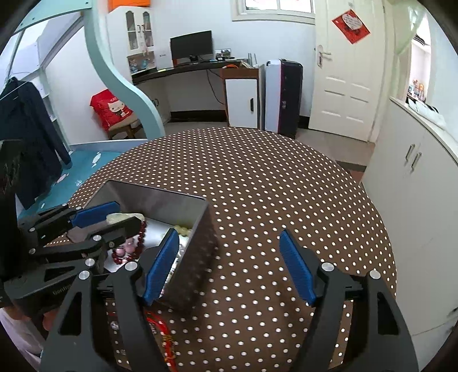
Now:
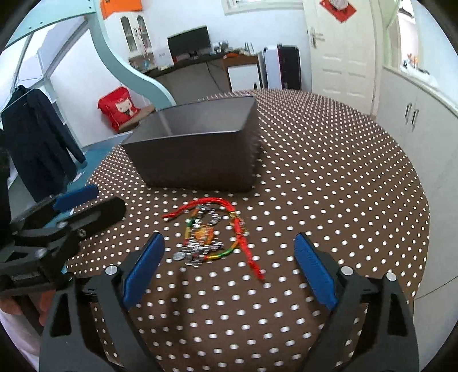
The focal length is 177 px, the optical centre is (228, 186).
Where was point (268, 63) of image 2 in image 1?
[269, 78]
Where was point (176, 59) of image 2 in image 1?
[176, 61]
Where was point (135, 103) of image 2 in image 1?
[128, 105]
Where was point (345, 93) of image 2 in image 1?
[345, 117]
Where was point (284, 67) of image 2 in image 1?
[284, 85]
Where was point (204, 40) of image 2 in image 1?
[207, 45]
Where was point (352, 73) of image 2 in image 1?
[355, 97]
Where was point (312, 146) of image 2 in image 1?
hidden
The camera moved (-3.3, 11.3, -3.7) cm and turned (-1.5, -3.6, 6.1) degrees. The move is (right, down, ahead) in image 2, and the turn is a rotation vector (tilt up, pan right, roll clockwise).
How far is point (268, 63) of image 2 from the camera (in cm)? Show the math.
In image 1: (269, 78)
Lens distortion: too large to triangulate
Depth by eye ≈ 130.7 cm
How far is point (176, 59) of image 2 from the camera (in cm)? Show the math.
In image 1: (176, 61)
Lens distortion: too large to triangulate
Depth by eye ≈ 174.0 cm
